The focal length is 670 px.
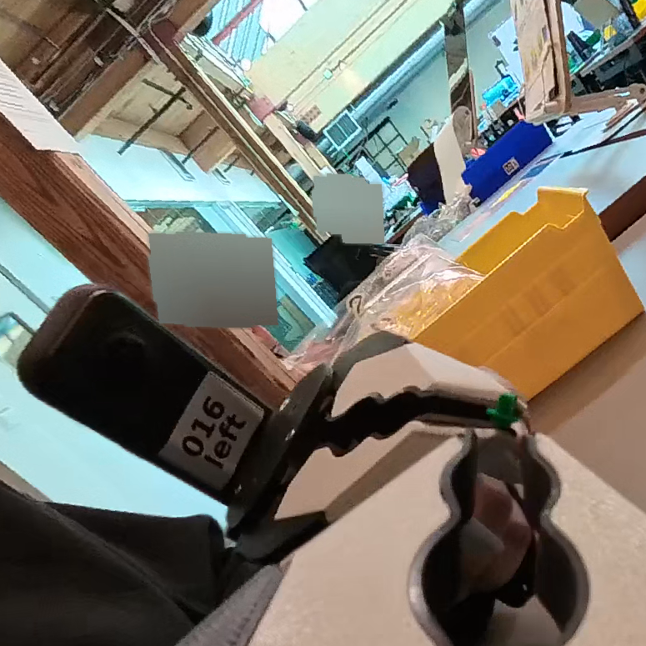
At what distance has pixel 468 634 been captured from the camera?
0.314m

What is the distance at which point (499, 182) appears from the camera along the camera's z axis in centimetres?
210.4

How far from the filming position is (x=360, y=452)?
0.191 meters

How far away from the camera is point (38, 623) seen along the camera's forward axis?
0.282m

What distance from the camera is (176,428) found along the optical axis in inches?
10.71
